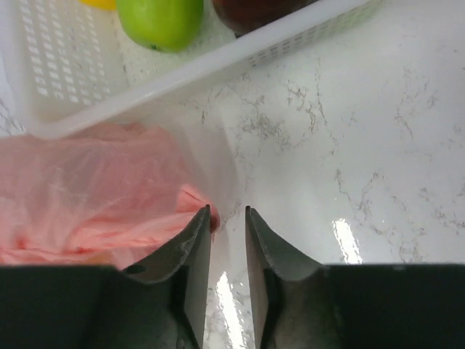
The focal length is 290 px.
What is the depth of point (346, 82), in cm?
26.1
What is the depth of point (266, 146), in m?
0.278
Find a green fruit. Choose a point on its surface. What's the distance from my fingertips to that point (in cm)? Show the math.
Where the fingertips would meet: at (227, 215), depth ~ 14.9 cm
Green fruit: at (158, 25), depth ~ 24.4 cm
Forward = object depth - fingertip depth = 24.4 - 14.9 = 9.5 cm
Right of the fingertips ~ -6.1 cm
Down from the fingertips ~ -15.1 cm
Straight-line distance = sqrt(forward**2 + right**2 + down**2) = sqrt(9.5**2 + (-6.1)**2 + (-15.1)**2) = 18.9 cm
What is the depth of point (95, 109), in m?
0.211
